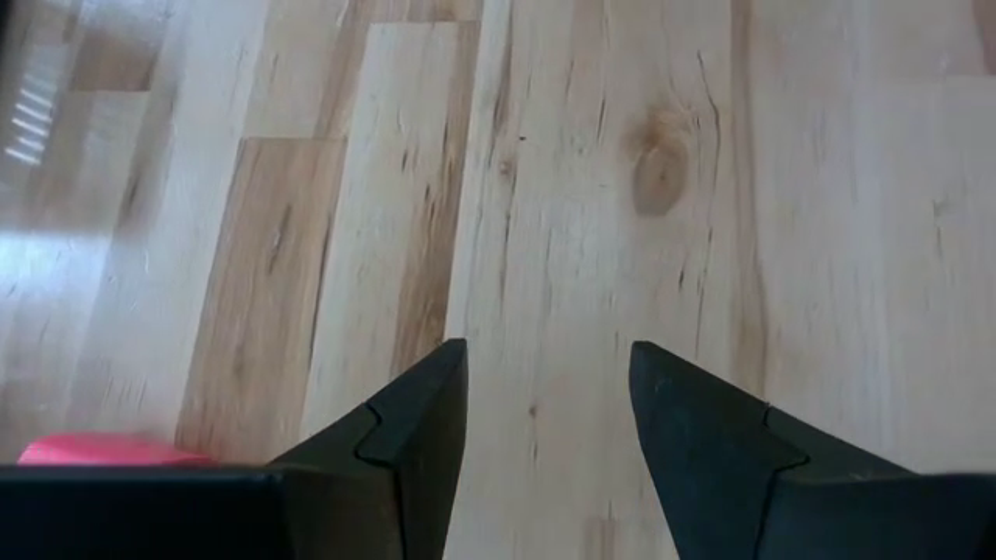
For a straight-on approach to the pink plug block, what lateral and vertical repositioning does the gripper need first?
left: 13.0 cm / down: 3.9 cm

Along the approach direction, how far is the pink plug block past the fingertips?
2.2 cm

